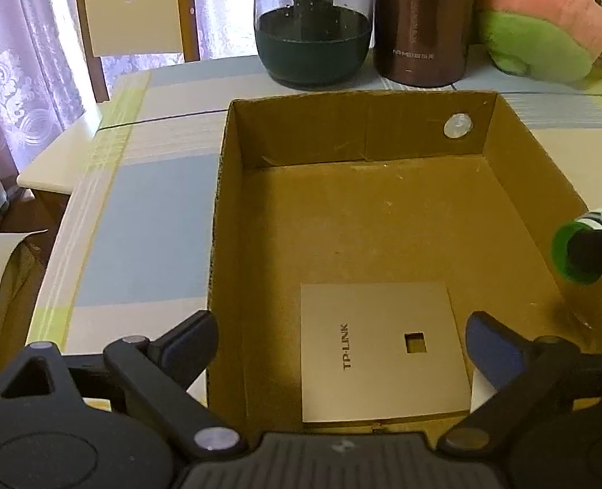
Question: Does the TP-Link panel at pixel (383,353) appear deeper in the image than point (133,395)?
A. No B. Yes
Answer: B

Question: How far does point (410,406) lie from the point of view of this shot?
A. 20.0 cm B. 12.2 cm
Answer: A

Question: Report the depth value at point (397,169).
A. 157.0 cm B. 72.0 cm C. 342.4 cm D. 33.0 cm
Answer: D

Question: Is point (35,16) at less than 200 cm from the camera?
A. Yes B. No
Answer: A

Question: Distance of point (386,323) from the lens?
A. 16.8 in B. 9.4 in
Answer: B

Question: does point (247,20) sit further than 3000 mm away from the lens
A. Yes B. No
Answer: B

